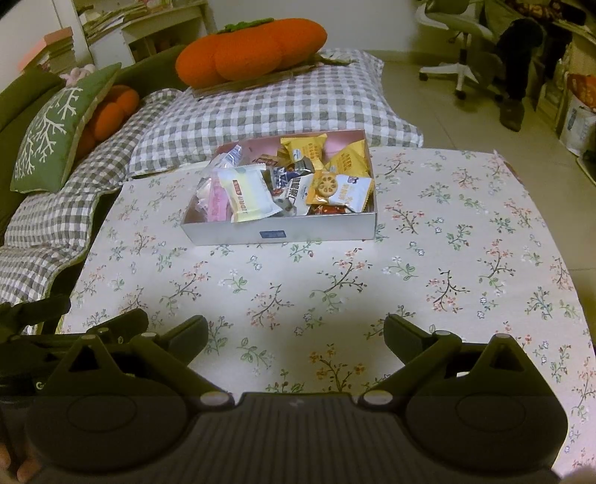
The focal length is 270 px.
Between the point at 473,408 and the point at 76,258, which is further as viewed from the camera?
the point at 76,258

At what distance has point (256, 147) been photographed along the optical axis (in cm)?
45.4

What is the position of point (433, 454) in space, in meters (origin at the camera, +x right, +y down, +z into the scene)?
(0.025, 0.036, 0.035)

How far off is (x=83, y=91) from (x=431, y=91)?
5.509 ft

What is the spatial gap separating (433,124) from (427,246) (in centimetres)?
106.6

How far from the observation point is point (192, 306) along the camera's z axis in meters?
0.32

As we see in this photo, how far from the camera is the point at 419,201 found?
1.171 feet

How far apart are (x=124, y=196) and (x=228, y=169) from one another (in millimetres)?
304

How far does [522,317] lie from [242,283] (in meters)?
0.34

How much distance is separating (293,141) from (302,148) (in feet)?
0.09

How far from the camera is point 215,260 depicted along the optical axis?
358 millimetres

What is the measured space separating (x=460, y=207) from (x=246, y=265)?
0.31 metres

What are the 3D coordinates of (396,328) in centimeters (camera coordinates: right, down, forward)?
(4.3, 3.2, 10.8)

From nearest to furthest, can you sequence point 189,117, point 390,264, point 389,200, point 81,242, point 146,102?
point 390,264 → point 389,200 → point 81,242 → point 189,117 → point 146,102

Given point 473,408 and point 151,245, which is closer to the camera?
point 473,408

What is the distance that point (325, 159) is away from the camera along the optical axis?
44.2cm

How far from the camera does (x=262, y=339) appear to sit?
0.28m

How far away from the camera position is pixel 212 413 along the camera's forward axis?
0.05 meters

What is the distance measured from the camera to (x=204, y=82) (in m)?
0.51

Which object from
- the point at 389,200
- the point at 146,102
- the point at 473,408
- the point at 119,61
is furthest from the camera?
the point at 119,61

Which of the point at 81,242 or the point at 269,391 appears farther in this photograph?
the point at 81,242

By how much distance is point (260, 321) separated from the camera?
29.5cm

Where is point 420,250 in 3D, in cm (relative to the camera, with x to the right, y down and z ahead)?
(15.2, -0.3, 31.1)
